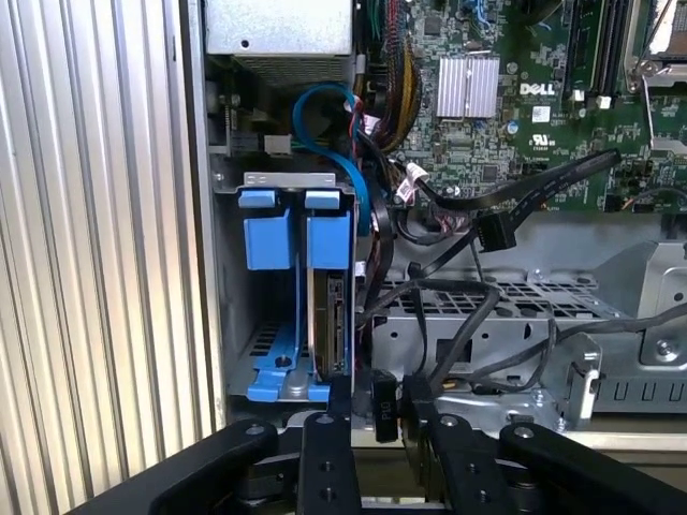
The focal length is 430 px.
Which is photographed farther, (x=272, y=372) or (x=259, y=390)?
(x=272, y=372)

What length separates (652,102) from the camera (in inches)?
12.47

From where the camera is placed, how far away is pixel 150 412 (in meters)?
0.408

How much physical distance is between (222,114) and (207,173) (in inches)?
1.57

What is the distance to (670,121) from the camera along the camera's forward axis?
1.052 feet

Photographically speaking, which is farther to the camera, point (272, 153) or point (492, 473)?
point (272, 153)

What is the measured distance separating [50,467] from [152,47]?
418 millimetres

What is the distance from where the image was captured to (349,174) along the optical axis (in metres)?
0.245

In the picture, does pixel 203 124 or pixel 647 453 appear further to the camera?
pixel 647 453

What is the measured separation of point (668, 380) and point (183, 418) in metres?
0.403

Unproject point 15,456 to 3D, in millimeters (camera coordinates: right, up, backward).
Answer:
(-332, -196, -424)

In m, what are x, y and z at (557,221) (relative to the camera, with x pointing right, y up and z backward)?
(0.179, 0.034, -0.353)

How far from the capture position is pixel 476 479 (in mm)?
83

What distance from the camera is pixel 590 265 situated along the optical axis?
1.190ft

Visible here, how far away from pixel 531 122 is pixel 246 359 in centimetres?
27.1

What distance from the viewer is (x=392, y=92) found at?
0.253 meters

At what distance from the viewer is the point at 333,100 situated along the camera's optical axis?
0.264 meters

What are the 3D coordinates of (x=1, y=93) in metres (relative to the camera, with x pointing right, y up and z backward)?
(-0.280, 0.137, -0.343)

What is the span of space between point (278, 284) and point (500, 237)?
23.4 centimetres

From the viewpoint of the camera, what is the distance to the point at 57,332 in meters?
0.390

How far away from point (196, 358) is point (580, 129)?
1.255 ft

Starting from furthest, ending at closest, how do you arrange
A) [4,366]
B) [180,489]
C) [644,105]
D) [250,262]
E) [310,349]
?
[4,366] → [644,105] → [310,349] → [250,262] → [180,489]

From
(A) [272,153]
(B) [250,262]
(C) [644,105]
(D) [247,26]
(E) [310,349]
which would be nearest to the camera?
(D) [247,26]
